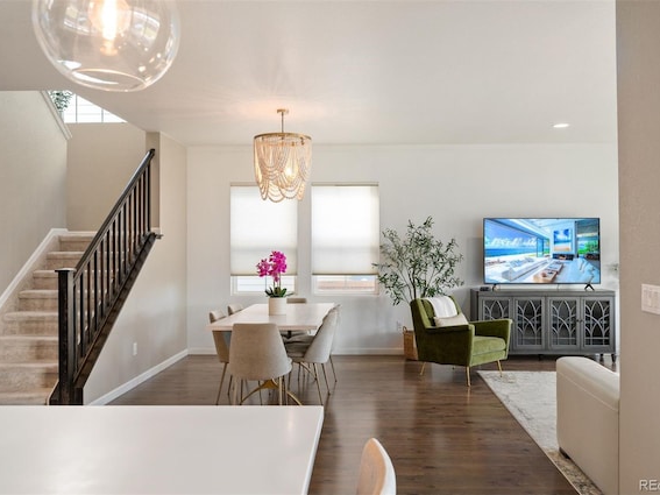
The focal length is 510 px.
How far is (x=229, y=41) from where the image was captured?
11.0 ft

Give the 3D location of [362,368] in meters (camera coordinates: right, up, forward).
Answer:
(0.38, -1.40, 5.85)

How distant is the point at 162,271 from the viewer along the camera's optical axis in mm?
5920

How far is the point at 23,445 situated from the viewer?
125 cm

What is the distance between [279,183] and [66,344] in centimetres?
220

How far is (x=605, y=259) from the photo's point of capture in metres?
6.47

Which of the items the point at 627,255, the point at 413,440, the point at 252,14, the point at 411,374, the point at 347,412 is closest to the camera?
the point at 627,255

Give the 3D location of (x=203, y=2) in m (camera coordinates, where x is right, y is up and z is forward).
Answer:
(-0.71, 1.36, 2.84)

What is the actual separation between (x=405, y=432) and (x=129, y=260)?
325cm

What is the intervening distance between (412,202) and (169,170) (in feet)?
10.2

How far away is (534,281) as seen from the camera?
634cm

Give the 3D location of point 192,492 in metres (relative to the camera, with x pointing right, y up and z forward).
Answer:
(-0.27, -0.48, 1.00)

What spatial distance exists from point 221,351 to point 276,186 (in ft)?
5.23

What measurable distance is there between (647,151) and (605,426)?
1.38m

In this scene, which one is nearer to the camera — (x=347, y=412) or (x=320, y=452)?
(x=320, y=452)

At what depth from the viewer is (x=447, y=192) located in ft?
22.0

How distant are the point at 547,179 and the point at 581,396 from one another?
441cm

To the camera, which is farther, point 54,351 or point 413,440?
point 54,351

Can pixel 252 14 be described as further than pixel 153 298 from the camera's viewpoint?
No

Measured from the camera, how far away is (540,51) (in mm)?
3502

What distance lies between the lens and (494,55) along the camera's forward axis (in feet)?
11.7

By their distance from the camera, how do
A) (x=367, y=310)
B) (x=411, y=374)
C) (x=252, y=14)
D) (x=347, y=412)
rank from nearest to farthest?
(x=252, y=14) < (x=347, y=412) < (x=411, y=374) < (x=367, y=310)

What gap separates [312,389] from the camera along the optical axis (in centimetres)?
491
